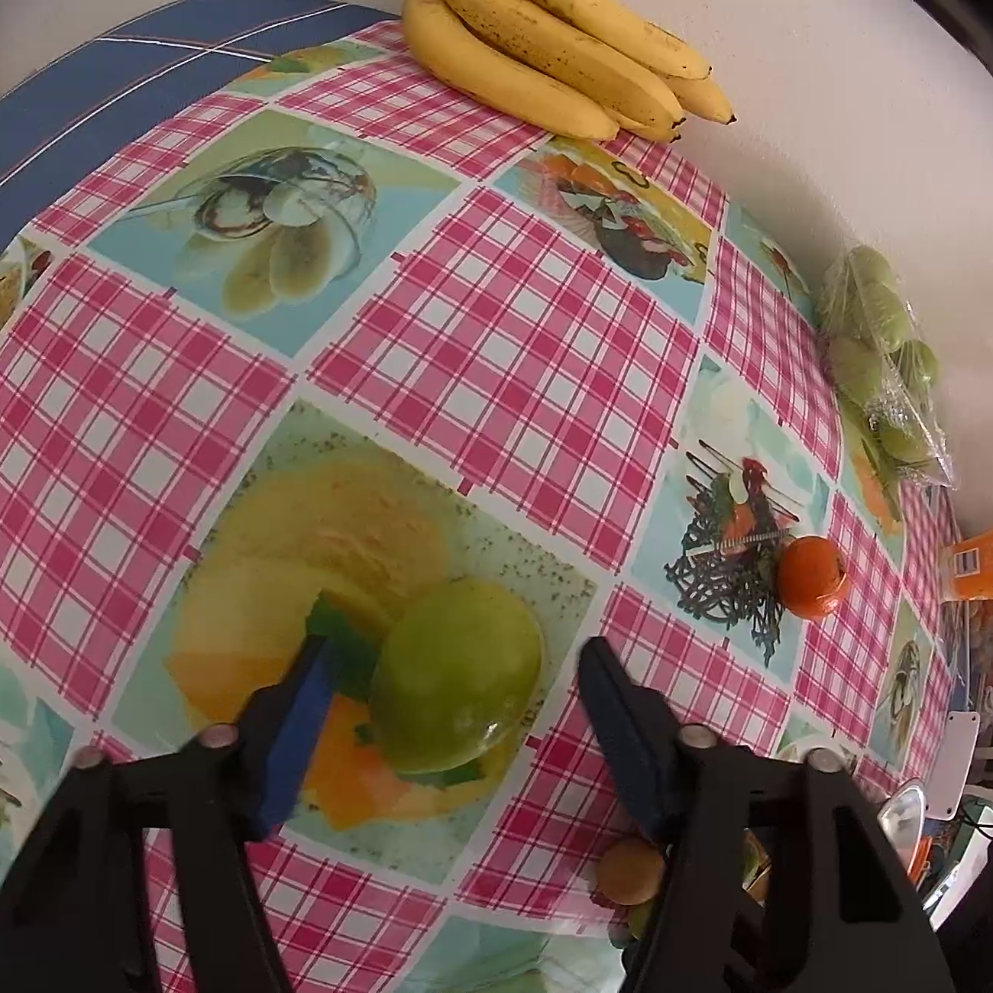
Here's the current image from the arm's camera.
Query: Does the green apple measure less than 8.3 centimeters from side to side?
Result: Yes
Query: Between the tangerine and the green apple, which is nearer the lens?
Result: The green apple
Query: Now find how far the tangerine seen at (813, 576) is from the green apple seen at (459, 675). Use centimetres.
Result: Around 15.8 centimeters
